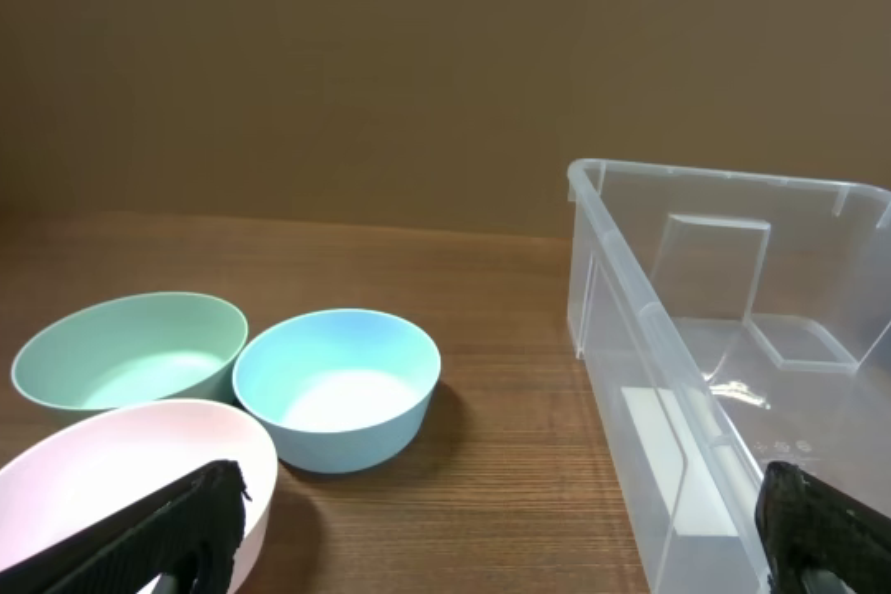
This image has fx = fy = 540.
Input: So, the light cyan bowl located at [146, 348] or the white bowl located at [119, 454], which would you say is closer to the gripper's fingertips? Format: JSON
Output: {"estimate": "white bowl"}
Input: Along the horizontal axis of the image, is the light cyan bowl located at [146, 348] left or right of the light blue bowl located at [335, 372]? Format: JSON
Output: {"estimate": "left"}
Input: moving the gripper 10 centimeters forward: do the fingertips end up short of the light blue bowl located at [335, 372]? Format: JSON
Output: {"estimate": true}
